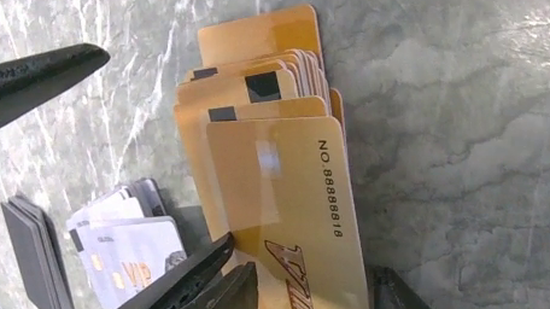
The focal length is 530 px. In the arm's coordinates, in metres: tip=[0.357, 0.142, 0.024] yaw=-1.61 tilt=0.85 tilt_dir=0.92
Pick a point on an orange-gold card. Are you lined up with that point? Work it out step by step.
Orange-gold card: at (284, 190)
Where the gripper would land, going straight down: (313, 276)
Gap right in the picture: about -0.006 m
Gap up in the picture: about 0.026 m
Picture right, in the arm's axes = (cos(yaw), sin(yaw)) = (cos(-1.61), sin(-1.61)) = (-0.039, -0.999)
Picture up, in the arm's axes = (-sin(yaw), cos(yaw)) = (0.999, -0.039)
Move = gap right * picture right + gap up * picture up = -0.006 * (-0.039, -0.999) + 0.026 * (0.999, -0.039) = (0.026, 0.005) m
New position = tip + move = (0.357, 0.142) + (0.026, 0.005) = (0.383, 0.147) m
Distance to move = sqrt(0.026^2 + 0.005^2) = 0.026 m
Lined up (within 0.02 m)? 0.026 >= 0.02, so no
